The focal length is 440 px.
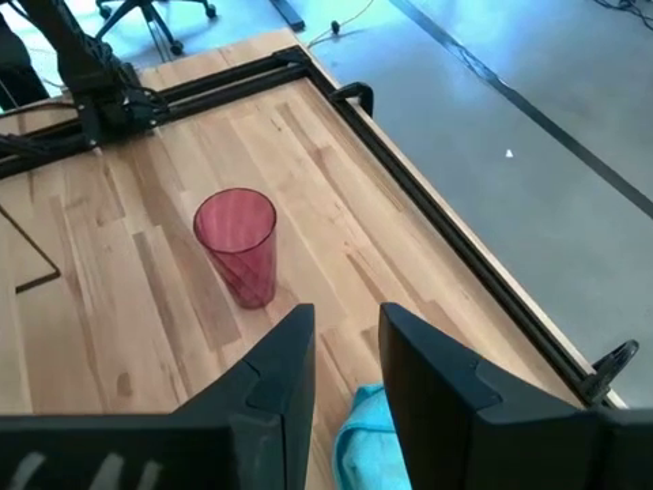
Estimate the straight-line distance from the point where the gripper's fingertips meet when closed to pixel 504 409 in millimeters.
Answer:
52

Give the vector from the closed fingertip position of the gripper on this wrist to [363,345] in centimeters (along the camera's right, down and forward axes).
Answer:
(4.0, 10.8, 45.4)

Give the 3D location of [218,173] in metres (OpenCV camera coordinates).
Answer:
(-0.181, -0.119, 0.733)

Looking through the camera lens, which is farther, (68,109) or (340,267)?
(68,109)

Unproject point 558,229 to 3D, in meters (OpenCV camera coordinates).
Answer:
(0.909, -0.061, 1.766)

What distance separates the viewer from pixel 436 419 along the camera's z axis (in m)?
0.072

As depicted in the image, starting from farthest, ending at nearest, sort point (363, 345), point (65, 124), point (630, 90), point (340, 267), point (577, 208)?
point (630, 90)
point (577, 208)
point (65, 124)
point (340, 267)
point (363, 345)

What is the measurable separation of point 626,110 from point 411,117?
41.19 inches

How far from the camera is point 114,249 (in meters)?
0.644

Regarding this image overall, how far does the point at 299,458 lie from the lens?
7.5cm

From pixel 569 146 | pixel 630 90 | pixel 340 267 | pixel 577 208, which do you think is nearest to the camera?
pixel 340 267

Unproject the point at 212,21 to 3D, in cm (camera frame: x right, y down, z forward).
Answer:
(-68.6, -134.6, 262.9)

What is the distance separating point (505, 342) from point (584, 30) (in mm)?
2737

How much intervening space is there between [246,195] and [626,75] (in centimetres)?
261.2

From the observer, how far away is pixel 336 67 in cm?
237.2

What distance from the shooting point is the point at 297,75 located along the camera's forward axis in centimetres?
87.8

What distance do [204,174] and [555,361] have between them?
57.7 centimetres

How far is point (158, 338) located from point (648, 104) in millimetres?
2565

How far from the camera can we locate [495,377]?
2.75 inches

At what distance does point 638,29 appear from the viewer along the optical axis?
2597 millimetres

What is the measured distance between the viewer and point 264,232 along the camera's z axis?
1.708 feet

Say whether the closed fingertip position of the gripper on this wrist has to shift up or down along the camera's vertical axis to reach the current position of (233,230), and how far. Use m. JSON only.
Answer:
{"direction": "up", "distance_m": 0.036}

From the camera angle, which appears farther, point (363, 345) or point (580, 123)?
point (580, 123)

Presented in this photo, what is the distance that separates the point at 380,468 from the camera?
0.437 m

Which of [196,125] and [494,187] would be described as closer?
[196,125]

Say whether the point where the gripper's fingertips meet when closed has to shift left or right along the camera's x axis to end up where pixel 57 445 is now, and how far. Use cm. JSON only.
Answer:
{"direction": "left", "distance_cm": 2.8}

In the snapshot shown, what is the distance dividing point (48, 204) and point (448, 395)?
78.8 cm
